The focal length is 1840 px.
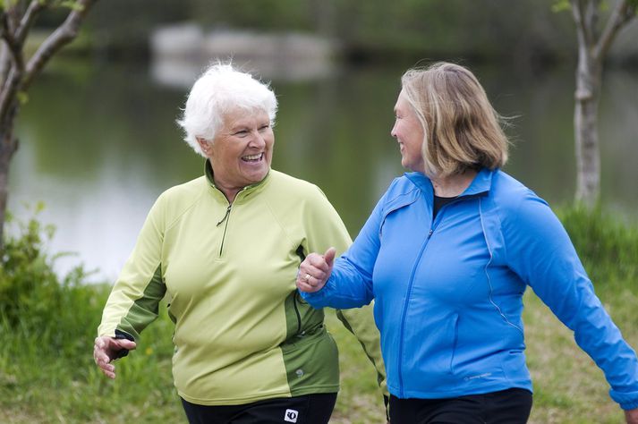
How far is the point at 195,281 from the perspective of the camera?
5.97m

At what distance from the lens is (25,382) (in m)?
9.64

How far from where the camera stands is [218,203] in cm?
616

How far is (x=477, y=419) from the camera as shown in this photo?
5.19m

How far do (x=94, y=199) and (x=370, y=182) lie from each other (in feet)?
20.4

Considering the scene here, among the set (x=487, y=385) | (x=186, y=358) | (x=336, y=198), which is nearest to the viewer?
(x=487, y=385)

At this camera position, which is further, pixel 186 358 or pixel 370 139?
pixel 370 139

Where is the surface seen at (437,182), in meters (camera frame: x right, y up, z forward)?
(0.35, 0.09, 5.52)

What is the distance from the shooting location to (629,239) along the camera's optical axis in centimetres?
1367

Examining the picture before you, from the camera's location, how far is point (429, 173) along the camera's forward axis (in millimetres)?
5434

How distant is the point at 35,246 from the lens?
10742 millimetres

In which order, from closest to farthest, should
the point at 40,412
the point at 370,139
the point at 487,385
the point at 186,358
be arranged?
1. the point at 487,385
2. the point at 186,358
3. the point at 40,412
4. the point at 370,139

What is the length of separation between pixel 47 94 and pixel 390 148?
23.7m

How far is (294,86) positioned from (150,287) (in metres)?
68.3

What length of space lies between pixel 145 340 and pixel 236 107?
4.82m

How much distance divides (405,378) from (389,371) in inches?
5.9

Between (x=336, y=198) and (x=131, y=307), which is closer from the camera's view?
(x=131, y=307)

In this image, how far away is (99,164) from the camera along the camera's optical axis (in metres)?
33.9

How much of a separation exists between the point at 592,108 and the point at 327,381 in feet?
28.6

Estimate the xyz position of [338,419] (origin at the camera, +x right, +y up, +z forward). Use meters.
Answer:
(0.10, -1.08, 9.62)

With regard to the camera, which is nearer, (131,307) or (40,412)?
(131,307)

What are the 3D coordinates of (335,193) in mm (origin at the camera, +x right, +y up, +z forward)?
(254, 290, 29047)

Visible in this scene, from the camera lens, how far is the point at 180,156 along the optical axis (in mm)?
36281
